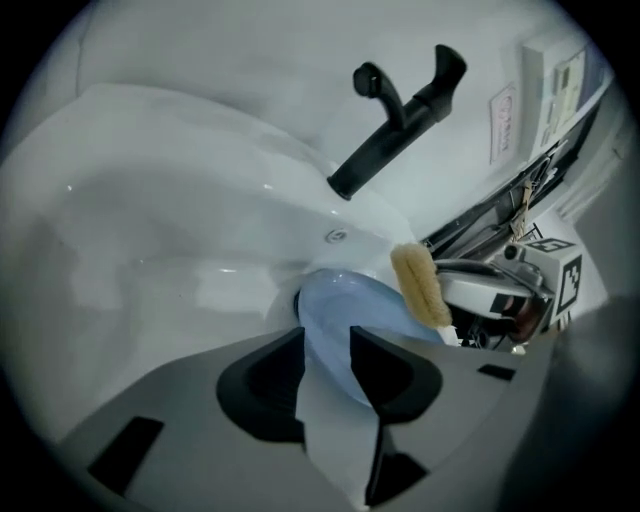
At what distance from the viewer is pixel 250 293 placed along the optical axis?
170mm

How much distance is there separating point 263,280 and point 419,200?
450 mm

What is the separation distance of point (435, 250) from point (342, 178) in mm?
693

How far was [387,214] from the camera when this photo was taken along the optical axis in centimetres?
31.5

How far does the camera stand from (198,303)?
0.418 feet

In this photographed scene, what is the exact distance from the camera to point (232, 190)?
10.8 cm

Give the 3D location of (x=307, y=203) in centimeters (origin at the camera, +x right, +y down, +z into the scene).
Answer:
(-1.4, -5.5, 15.5)

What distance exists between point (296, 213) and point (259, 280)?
97 mm

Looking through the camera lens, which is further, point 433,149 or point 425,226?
point 425,226

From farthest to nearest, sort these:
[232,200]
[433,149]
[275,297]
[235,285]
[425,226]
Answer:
[425,226] → [433,149] → [275,297] → [235,285] → [232,200]

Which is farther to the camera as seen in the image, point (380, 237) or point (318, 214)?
point (380, 237)

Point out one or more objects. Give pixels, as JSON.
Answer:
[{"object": "drain", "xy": [297, 308]}, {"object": "plate", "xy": [346, 306]}]

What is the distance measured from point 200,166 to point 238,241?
0.082 m

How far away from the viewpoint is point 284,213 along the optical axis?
0.148m

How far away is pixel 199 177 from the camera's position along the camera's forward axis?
8.7 centimetres

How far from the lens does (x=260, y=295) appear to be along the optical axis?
178 mm

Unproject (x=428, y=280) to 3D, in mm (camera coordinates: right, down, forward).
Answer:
(94, 22, 115)

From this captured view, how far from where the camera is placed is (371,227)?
234 millimetres
